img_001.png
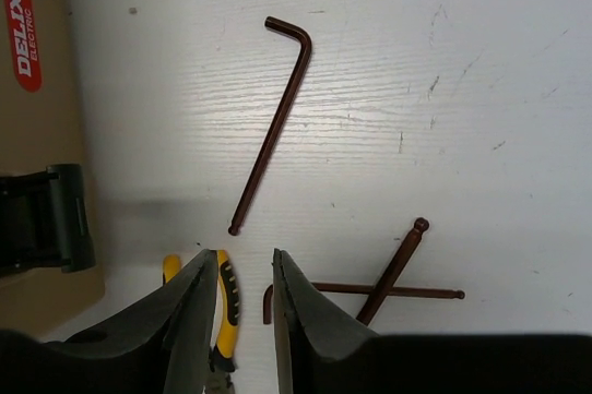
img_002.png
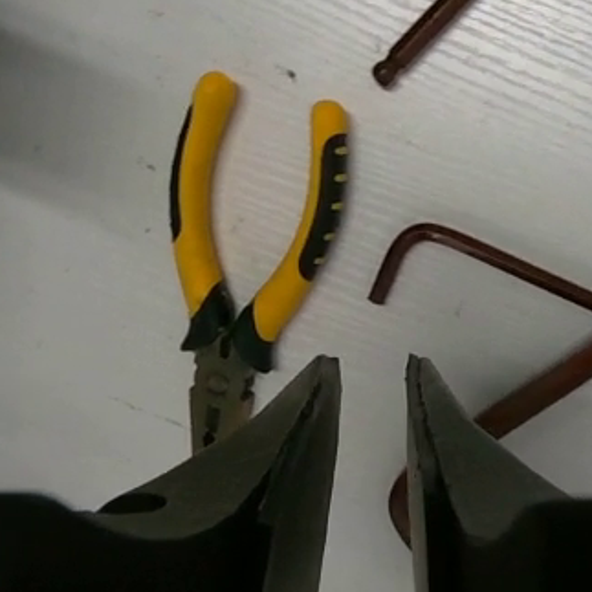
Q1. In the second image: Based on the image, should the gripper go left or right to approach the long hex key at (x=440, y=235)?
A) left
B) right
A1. B

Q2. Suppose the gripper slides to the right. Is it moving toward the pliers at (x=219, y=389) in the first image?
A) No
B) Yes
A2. A

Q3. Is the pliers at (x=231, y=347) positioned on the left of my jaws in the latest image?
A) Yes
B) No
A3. A

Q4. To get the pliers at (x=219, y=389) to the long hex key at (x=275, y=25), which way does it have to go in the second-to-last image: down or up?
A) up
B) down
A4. A

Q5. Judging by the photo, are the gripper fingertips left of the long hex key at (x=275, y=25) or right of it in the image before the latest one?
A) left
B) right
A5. A

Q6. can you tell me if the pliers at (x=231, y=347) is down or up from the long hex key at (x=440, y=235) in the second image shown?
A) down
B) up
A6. A

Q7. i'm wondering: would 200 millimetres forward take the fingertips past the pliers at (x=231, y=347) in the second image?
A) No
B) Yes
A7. B

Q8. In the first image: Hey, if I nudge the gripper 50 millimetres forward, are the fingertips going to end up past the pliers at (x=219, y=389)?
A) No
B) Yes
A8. B

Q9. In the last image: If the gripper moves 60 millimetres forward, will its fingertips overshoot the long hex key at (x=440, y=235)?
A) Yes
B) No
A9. B

